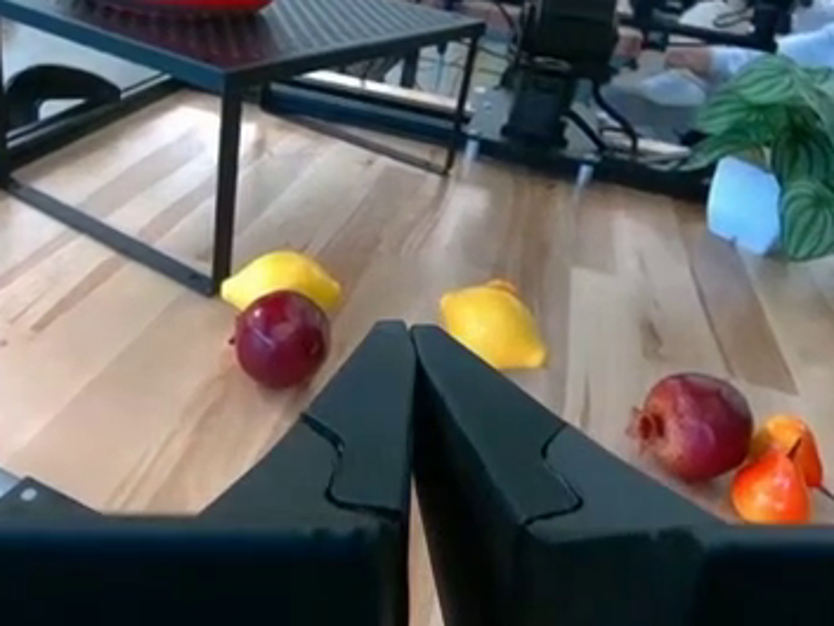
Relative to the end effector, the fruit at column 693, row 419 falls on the right.
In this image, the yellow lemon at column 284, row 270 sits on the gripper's left.
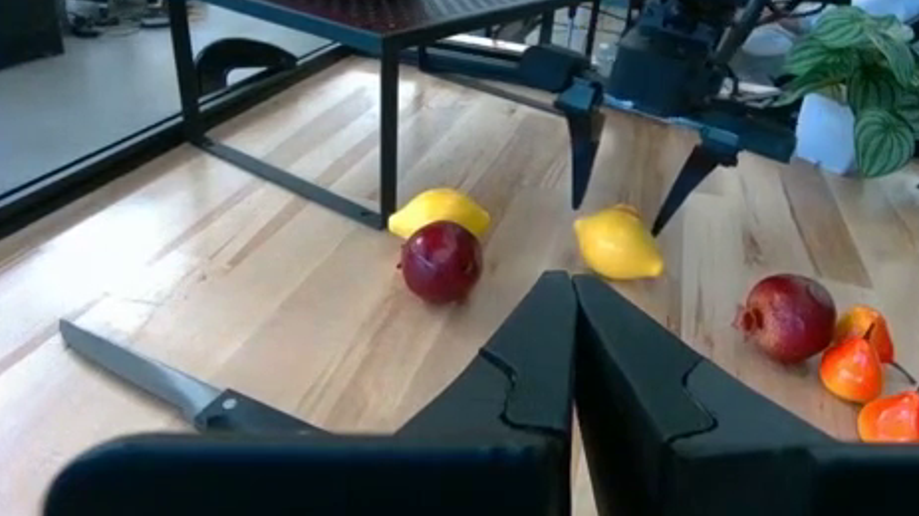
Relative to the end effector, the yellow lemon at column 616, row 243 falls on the right.
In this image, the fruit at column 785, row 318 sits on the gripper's right.
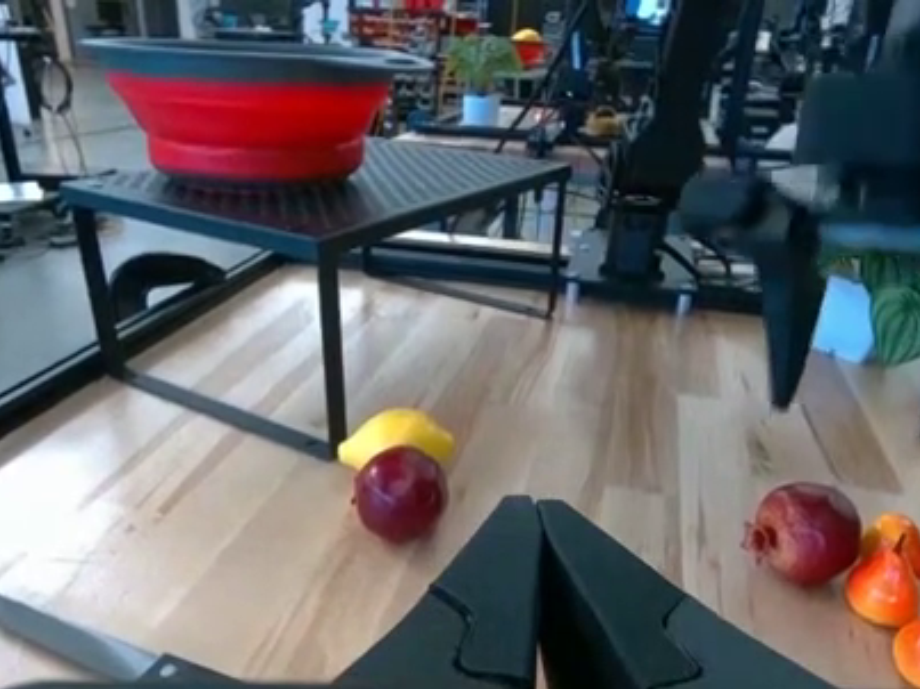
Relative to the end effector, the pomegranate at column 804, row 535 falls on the right.
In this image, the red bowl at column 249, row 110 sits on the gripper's left.
